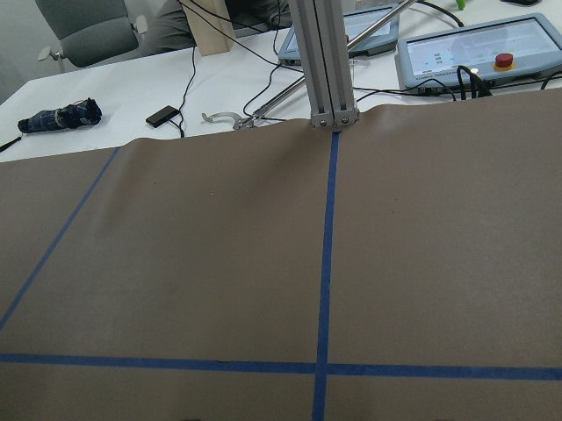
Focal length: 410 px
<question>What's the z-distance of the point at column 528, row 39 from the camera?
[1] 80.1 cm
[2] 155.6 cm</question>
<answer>1</answer>
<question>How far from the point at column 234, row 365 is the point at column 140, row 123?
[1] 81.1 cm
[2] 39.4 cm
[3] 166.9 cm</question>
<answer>1</answer>
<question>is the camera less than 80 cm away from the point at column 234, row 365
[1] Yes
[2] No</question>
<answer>1</answer>
